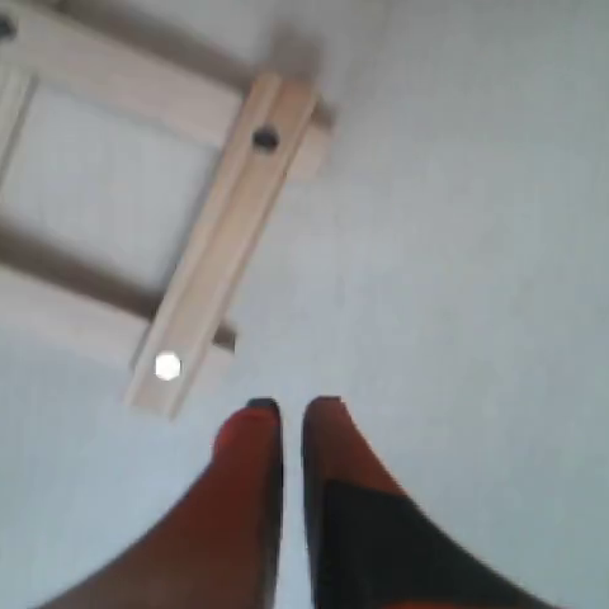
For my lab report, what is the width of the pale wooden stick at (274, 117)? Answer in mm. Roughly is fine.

17 mm

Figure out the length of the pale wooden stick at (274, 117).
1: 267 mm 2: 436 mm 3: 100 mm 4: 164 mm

3

